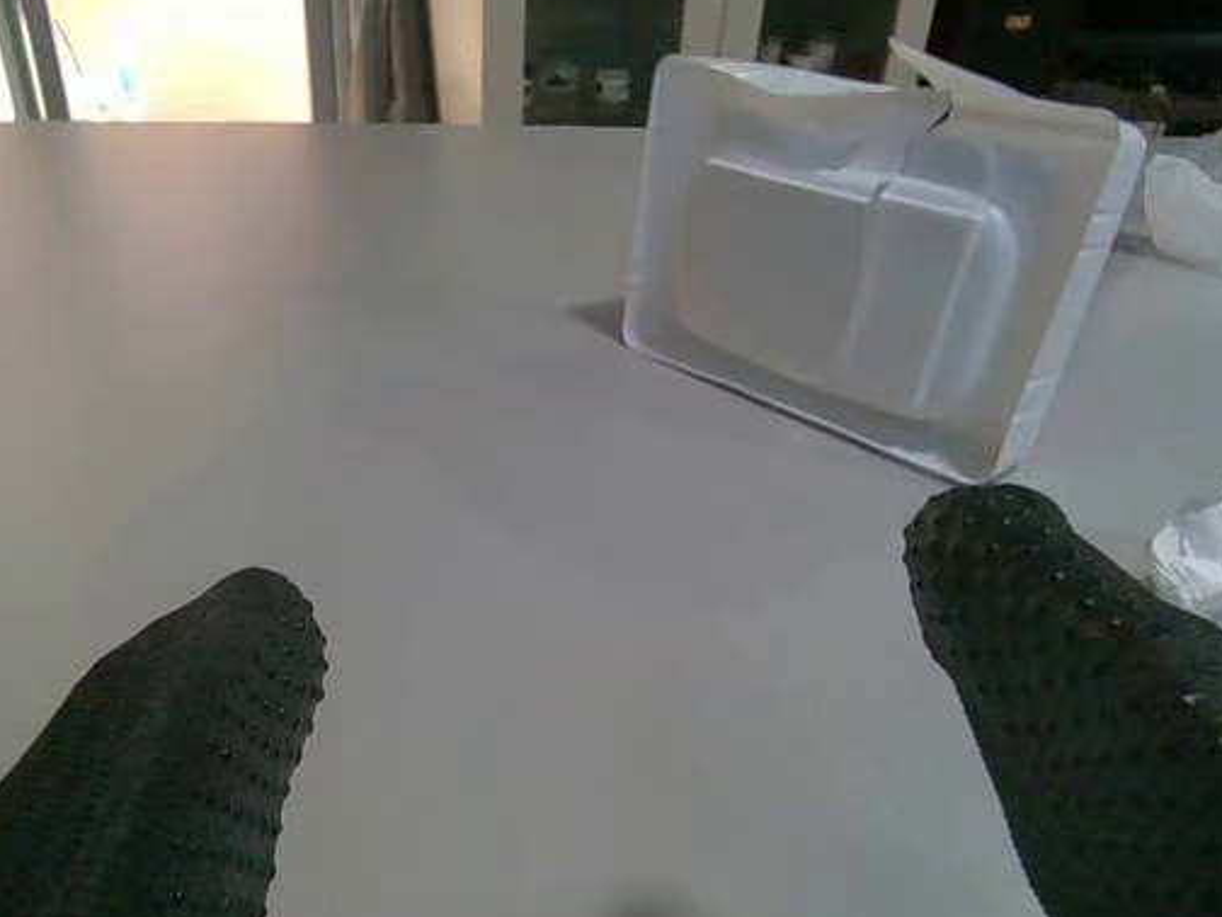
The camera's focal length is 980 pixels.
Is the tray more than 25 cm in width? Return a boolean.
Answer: False
